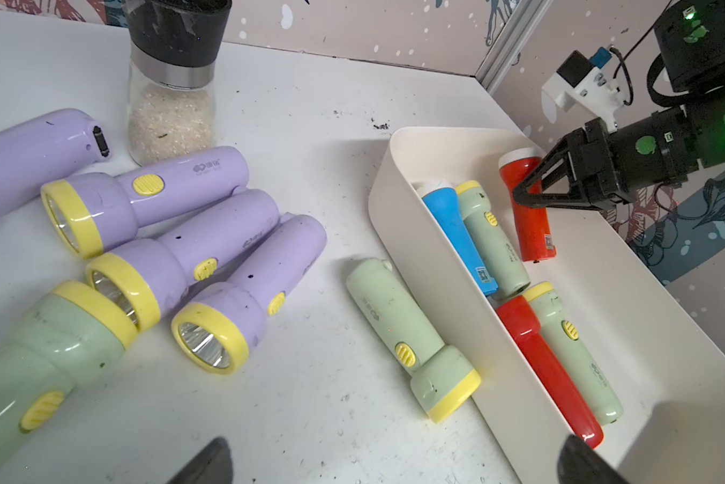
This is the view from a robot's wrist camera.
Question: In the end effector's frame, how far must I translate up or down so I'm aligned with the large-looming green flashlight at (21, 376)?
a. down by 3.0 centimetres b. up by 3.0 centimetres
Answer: a

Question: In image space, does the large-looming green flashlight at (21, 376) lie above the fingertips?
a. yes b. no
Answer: a

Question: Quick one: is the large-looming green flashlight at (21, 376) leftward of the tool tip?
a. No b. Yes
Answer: b

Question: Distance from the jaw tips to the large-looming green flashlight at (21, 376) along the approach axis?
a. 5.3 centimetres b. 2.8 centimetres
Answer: a

